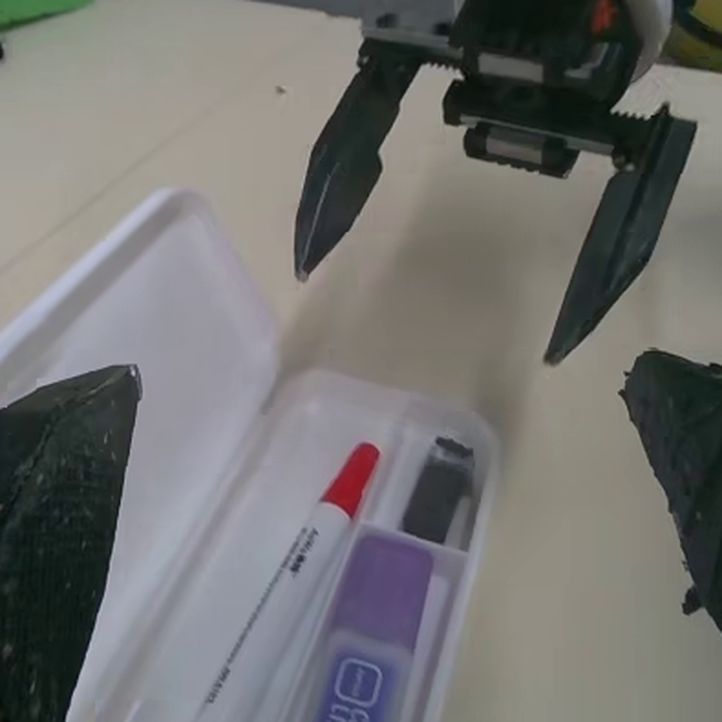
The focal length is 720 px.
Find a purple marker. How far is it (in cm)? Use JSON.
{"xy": [375, 620], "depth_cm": 21.3}
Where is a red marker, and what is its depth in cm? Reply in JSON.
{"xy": [242, 680], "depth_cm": 21.5}
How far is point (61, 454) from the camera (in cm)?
7.4
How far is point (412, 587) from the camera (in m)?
0.222
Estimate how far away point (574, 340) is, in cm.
18.2
